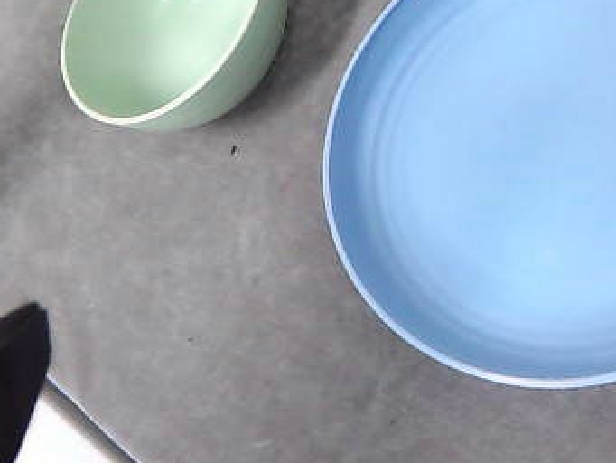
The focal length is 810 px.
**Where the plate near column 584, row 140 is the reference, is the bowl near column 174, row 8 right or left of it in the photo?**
left

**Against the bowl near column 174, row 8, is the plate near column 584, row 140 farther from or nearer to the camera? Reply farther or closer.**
closer

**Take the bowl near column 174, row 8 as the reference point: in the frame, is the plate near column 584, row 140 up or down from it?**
down

